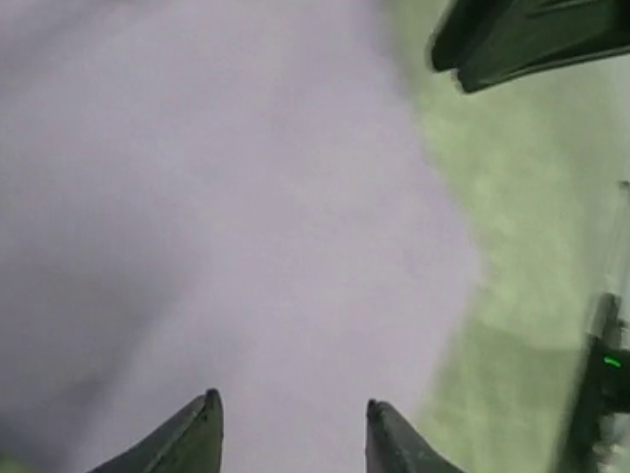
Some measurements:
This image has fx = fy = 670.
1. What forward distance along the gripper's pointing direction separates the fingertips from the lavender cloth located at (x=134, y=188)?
About 0.076 metres.
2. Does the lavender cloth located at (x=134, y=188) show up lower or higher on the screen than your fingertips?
Higher.
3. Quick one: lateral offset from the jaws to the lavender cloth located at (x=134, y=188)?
Left by 0.049 metres.
